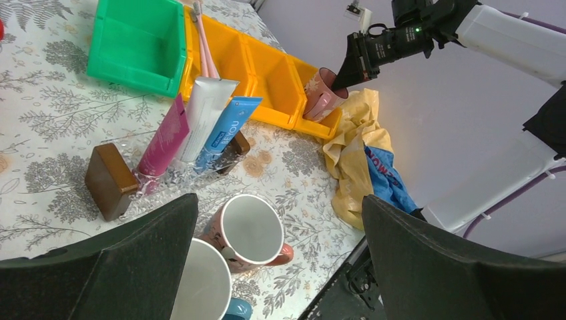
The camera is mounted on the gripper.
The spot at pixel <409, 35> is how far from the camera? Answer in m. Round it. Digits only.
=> 0.52
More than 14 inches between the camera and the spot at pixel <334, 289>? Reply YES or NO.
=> YES
